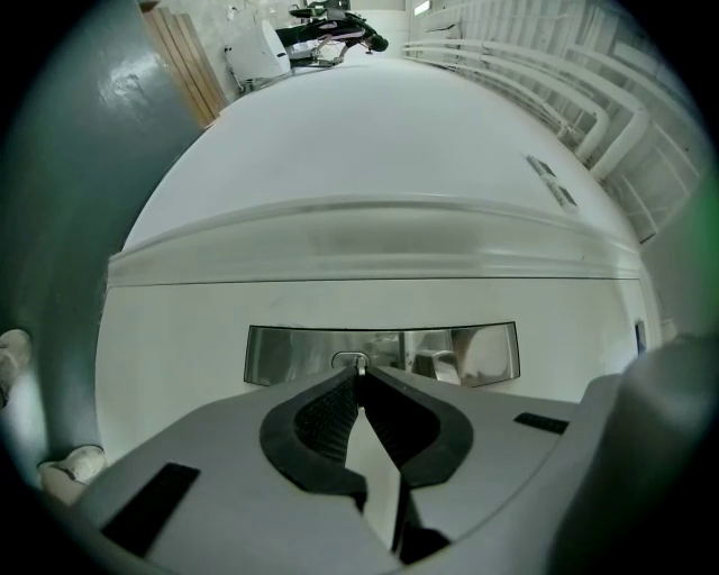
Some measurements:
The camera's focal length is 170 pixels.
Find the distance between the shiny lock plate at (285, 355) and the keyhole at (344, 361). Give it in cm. ~6.5 centimeters
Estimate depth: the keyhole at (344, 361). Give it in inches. ~6.4 inches
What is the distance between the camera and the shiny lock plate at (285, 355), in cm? ~17.0 centimeters
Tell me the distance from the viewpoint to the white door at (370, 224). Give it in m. ~0.202 meters
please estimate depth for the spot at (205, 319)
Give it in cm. ~19.6 centimeters
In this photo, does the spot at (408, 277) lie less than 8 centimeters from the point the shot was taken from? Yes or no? no
